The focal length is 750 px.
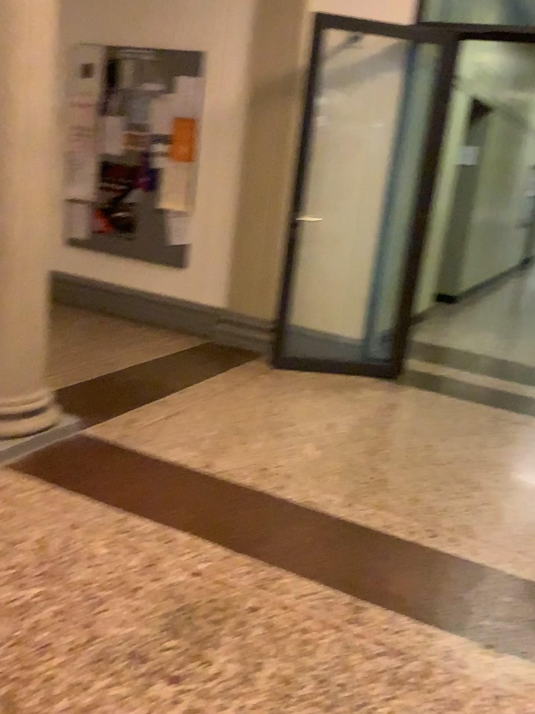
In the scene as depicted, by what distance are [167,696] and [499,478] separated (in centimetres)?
229

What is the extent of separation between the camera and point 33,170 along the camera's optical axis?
3140 millimetres

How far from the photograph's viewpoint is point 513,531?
320 cm

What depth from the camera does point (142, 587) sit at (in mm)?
2465

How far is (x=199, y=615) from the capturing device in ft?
7.72

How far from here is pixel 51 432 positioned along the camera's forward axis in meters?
3.56

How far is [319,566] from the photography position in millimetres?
2731

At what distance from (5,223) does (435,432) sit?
2.55 meters

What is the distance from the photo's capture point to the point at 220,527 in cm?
293

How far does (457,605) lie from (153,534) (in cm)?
111

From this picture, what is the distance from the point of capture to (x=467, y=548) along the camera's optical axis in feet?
9.84

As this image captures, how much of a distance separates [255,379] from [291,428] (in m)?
0.84

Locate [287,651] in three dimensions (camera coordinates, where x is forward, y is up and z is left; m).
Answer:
(2.23, -0.87, -0.06)

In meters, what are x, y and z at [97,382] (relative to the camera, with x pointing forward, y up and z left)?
(4.42, -0.15, 1.00)

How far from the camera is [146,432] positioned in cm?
378

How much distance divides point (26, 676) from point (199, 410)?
2254 millimetres

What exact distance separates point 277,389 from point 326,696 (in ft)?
8.97

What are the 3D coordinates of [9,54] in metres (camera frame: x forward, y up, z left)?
(2.98, 1.20, 1.02)
